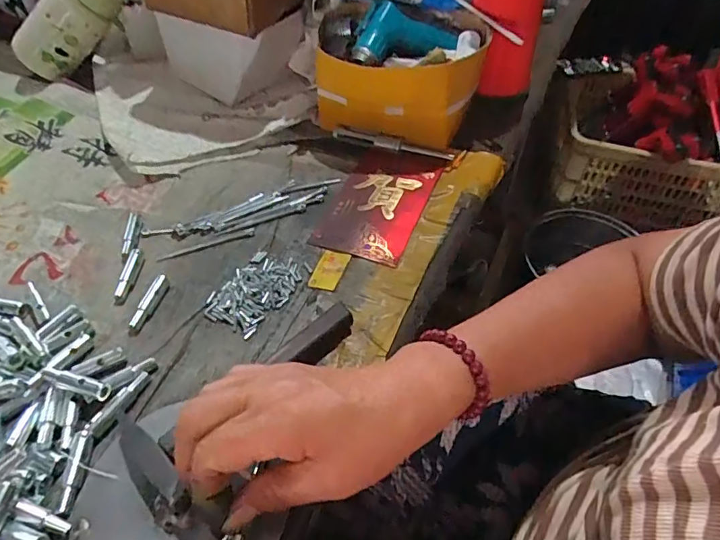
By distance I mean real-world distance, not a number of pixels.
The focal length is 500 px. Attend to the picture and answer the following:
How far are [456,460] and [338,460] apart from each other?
19.8cm

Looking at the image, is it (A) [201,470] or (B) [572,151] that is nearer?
(A) [201,470]

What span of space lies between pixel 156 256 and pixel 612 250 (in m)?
0.382

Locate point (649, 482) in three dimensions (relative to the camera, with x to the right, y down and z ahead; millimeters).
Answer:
(152, 111, 261)

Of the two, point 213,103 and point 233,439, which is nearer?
point 233,439

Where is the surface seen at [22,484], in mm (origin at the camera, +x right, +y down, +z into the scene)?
(-206, 131, 313)

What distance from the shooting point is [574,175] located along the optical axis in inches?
48.84

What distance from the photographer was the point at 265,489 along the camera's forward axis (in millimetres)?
268

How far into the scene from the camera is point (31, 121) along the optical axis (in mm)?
582

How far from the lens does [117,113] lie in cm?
60.3

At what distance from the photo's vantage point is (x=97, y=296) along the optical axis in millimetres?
429

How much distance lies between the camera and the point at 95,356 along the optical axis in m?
0.376

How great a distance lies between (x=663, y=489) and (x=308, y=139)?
468 mm

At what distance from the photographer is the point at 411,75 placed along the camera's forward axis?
483mm

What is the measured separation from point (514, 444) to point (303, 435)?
24.9 centimetres

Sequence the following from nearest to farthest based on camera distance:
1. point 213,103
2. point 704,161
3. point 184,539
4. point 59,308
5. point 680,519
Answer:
point 680,519 < point 184,539 < point 59,308 < point 213,103 < point 704,161

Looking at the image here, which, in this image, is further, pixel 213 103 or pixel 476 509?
pixel 213 103

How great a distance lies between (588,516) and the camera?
0.344 metres

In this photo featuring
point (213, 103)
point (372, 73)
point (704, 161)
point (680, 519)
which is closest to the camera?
point (680, 519)

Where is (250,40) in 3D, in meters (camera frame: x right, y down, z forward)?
(-0.120, -0.250, 0.545)

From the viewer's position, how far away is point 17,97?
2.071 ft

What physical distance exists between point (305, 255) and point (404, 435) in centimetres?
22.0

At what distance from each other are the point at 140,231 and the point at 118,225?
0.030 meters
